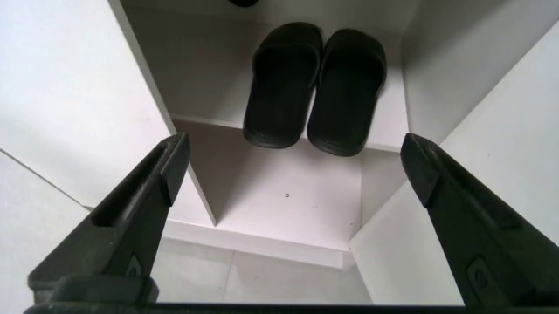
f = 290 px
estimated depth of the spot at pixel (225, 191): 56.8 cm
